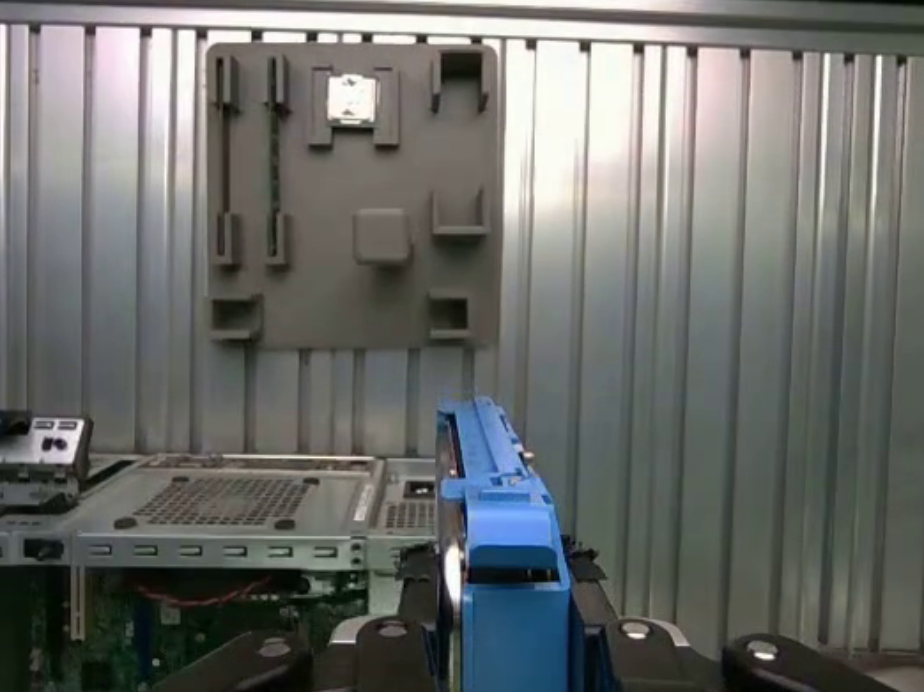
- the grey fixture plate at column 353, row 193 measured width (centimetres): 20.5
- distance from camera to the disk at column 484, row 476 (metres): 0.169
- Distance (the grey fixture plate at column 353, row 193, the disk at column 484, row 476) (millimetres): 359
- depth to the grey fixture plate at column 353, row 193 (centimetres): 49.6
